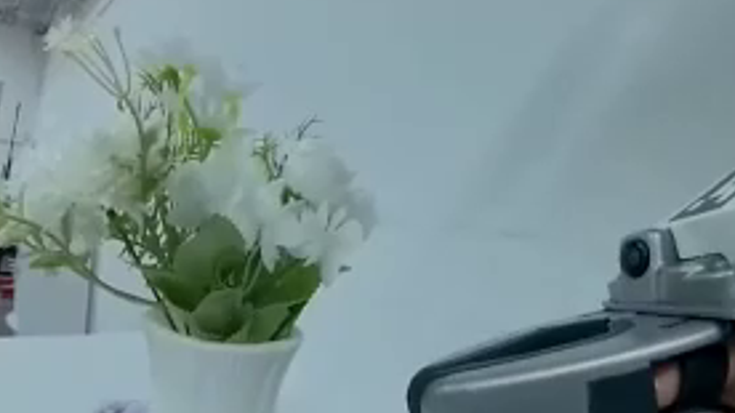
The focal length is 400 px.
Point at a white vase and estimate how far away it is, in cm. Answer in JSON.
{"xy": [214, 403], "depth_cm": 18.2}
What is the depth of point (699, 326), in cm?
10.6
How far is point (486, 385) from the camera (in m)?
0.12
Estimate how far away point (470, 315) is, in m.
0.47
